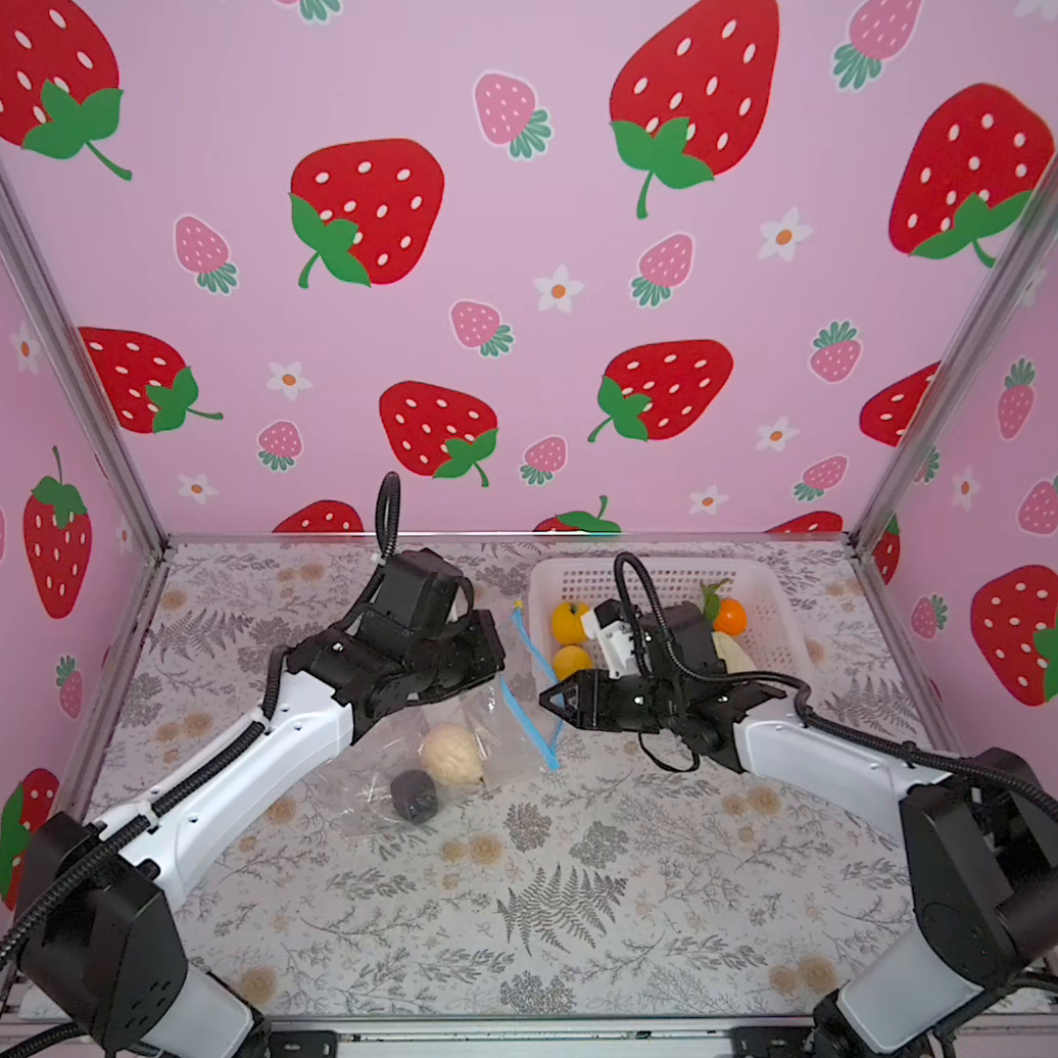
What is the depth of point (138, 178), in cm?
85.3
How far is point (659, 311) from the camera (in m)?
0.99
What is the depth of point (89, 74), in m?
0.78
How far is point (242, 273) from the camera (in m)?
0.94
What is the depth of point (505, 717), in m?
1.03
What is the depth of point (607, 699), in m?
0.81
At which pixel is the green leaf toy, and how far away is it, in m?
(714, 604), 1.067 m
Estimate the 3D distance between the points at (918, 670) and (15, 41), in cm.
137.4
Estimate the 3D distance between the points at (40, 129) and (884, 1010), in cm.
119.0
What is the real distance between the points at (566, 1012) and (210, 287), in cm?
95.9
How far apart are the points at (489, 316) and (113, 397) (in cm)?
55.1
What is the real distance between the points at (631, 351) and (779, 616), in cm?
41.5
